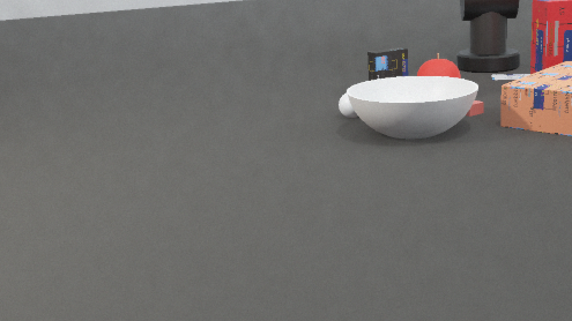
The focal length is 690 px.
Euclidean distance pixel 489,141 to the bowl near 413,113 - 119 mm.
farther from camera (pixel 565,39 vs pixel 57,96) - Pixel 57,96.
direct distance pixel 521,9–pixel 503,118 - 1734 mm.
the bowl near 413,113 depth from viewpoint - 935 mm.
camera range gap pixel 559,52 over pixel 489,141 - 245 mm.
